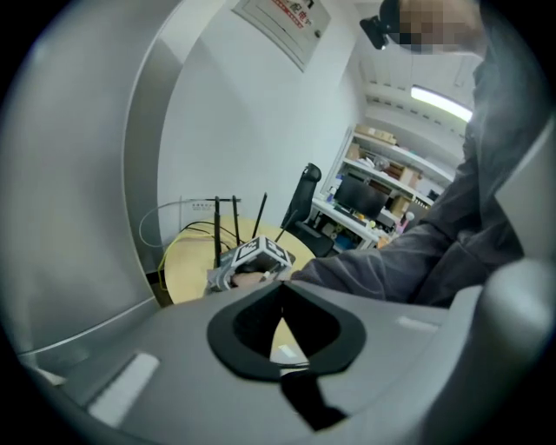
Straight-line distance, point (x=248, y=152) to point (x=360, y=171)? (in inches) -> The distance is about 70.5 in.
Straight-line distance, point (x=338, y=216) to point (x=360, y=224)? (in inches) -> The distance is about 10.8 in.
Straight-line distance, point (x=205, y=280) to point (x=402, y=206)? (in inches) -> The distance is about 84.4 in.
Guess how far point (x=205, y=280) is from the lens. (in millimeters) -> 315 mm, roughly.
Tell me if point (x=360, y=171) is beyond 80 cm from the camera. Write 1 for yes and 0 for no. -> 1
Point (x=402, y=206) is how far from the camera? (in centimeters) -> Estimated at 137.2 cm.
